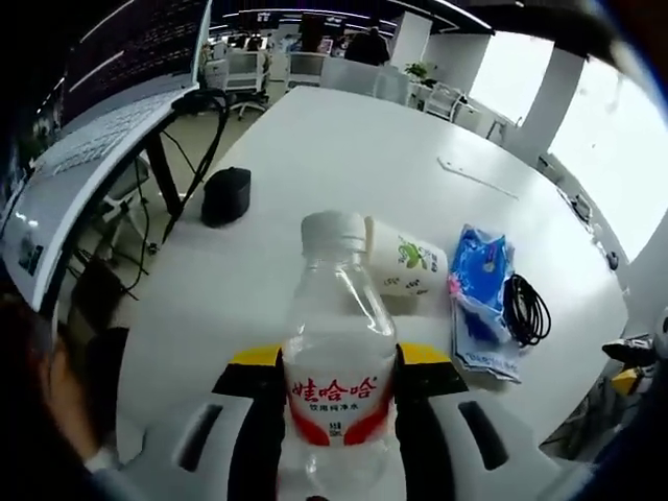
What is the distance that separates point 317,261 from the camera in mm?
92

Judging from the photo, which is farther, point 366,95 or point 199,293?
point 366,95

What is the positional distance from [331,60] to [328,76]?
9.8cm

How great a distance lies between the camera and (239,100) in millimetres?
2202

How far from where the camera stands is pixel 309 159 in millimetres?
348

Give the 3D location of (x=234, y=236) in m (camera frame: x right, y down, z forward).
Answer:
(-0.118, -0.014, 0.224)

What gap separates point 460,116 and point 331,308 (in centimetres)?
374.2

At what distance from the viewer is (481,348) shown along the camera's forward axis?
180mm

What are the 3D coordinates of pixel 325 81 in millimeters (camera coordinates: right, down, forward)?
(-71, -772, 806)

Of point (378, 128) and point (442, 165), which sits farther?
point (378, 128)

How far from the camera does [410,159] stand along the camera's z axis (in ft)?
1.414

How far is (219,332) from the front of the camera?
16.0cm

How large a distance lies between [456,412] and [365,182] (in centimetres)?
32.7

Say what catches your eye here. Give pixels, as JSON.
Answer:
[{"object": "upright water bottle", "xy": [336, 344]}]

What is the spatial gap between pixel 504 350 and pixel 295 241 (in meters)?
0.274

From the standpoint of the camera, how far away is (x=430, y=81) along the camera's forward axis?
2494 mm

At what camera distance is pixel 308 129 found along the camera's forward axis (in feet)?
1.421
